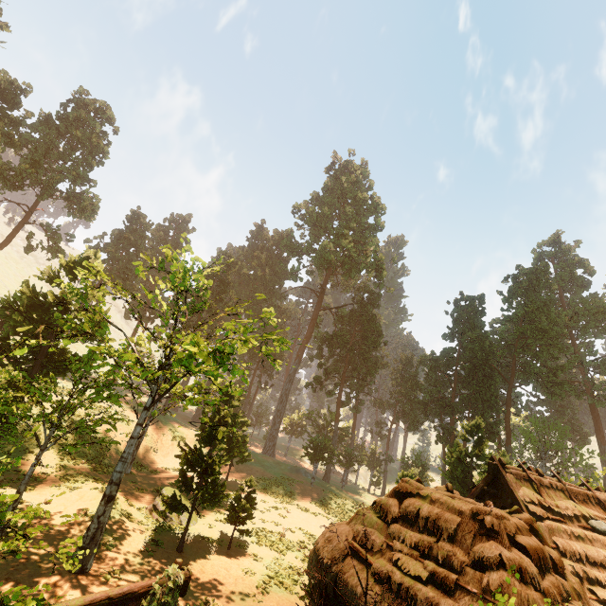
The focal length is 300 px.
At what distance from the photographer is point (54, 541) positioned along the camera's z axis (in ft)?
41.4

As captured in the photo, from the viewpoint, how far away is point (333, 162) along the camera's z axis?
59562mm

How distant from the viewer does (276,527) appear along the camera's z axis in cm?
2205

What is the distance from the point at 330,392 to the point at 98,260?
106 feet

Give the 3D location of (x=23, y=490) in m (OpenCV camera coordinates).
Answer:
(-11.59, 7.74, 12.55)

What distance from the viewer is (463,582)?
7508mm

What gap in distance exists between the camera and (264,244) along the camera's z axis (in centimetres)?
5584

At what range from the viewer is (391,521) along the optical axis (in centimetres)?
972

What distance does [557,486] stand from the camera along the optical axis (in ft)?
47.5

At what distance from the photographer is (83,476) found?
63.0 ft

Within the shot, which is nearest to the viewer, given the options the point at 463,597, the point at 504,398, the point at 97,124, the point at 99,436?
the point at 463,597

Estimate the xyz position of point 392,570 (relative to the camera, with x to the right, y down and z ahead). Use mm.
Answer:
(2413, 7214, 8172)

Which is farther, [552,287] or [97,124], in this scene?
[552,287]

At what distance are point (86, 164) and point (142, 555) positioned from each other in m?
37.7

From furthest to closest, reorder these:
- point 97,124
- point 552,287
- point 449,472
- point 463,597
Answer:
point 552,287
point 97,124
point 449,472
point 463,597

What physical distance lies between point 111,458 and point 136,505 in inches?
330

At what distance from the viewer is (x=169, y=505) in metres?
15.2

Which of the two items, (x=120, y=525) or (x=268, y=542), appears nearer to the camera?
(x=120, y=525)

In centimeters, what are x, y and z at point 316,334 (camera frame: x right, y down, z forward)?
(240, 554, 5294)

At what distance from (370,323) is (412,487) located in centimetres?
3993

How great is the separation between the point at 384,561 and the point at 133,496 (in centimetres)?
1819

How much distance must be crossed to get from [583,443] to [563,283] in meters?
29.4

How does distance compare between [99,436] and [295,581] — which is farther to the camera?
[99,436]
